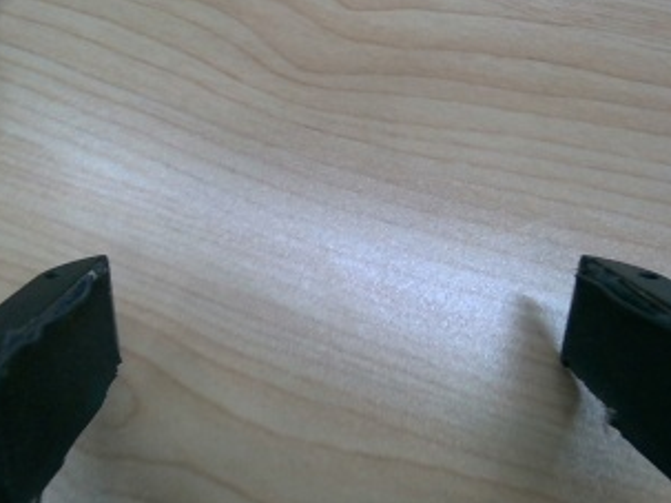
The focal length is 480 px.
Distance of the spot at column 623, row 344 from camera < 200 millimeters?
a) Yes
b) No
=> a)
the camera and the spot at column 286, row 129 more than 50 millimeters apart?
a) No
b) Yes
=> b)
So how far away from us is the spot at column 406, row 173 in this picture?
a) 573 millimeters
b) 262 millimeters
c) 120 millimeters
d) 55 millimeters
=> c)
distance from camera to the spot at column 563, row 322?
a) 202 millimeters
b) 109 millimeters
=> b)
